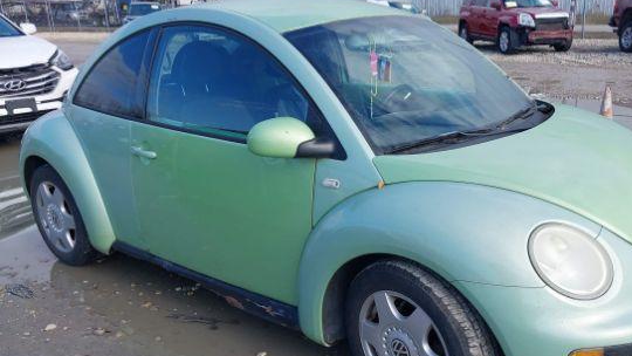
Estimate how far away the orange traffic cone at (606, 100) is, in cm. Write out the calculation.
Edges: (607, 85), (607, 117)
Real span ≈ 26.1 cm
Apparent span = 117 - 85 = 32 px
Focal length ≈ 640 px
Distance from the camera = focal length × real span / apparent span = 640 × 26.1 / 32 = 522.0 cm
